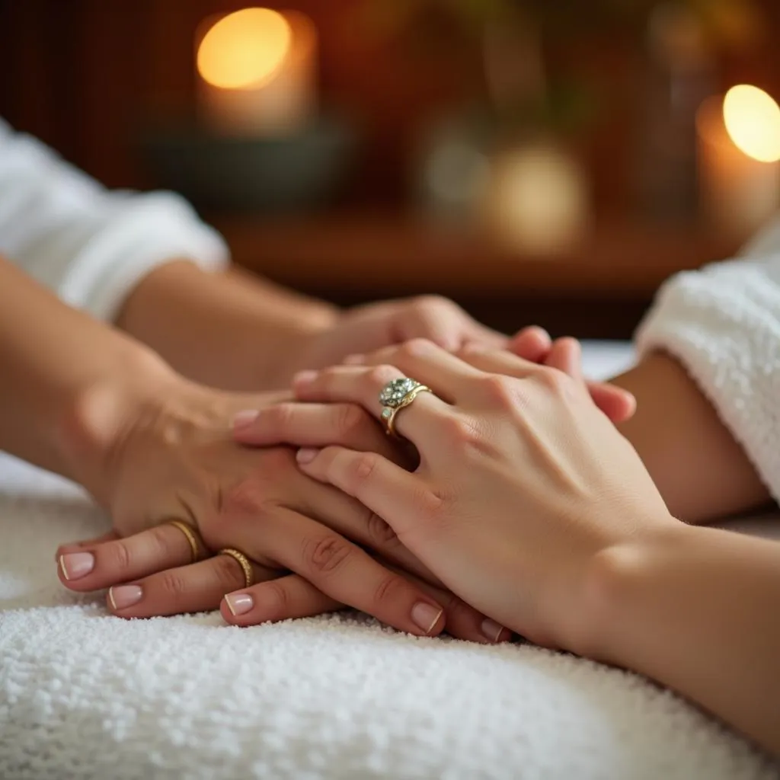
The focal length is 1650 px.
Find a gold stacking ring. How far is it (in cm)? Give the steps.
Position in the image: (398, 400)
Edge pixels: (385, 431), (412, 379)
Size in pixels = √((412 - 385)² + (431 - 379)²) = 59 px
True size ≈ 2.2 cm
Distance from the camera = focal length · true size / size in pixels = 1650 · 2.2 / 59 = 61.5 cm
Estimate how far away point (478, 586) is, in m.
0.560
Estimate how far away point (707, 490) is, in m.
0.638
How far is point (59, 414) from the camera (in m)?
0.671
